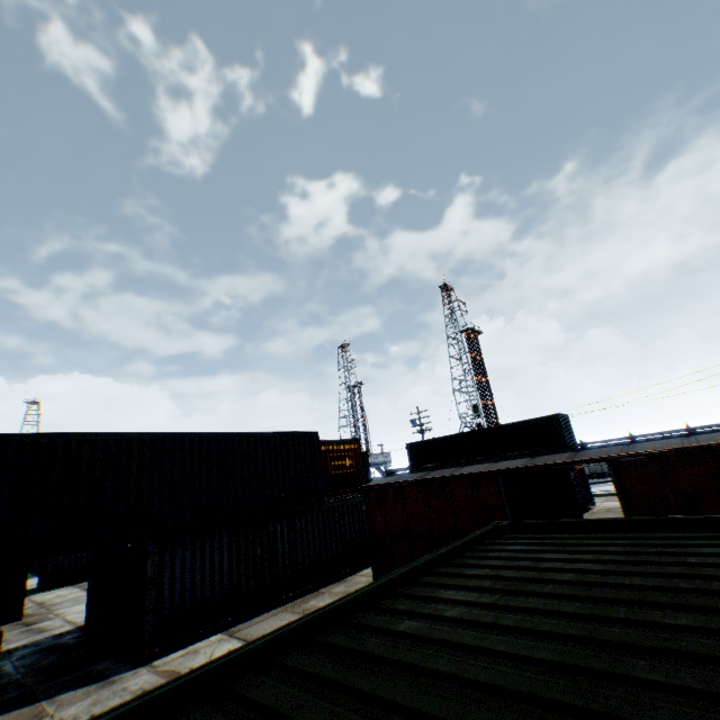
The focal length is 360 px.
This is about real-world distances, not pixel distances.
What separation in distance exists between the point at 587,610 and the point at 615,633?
0.33 metres

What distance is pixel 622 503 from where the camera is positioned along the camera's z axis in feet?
26.5

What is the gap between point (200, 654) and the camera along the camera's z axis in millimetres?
9508

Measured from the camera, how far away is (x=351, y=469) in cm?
2055

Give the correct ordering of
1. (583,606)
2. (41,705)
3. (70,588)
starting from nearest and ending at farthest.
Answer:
(583,606), (41,705), (70,588)

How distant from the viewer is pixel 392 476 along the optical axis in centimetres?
1358

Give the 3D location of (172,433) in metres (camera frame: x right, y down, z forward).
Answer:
(-6.01, 2.37, 11.55)

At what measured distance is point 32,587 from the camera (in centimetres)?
2305

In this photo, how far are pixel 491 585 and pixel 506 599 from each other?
0.32m

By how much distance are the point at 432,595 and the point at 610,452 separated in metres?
7.99

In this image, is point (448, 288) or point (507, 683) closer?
point (507, 683)

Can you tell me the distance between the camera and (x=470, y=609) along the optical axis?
2469 millimetres

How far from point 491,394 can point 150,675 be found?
58.3m

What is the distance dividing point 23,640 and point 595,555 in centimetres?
1883

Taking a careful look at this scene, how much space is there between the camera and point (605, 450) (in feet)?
29.5

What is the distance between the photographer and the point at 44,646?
466 inches

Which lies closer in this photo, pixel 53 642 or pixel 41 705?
pixel 41 705

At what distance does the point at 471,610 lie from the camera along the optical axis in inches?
94.3

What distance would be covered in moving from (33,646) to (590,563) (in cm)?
1750

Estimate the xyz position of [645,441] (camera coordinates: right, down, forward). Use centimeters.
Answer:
(707, 202, 892)

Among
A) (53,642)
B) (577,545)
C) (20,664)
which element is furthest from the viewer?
(53,642)

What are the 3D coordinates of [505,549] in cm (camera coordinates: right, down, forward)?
(155, 202, 384)

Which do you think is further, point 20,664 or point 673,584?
point 20,664
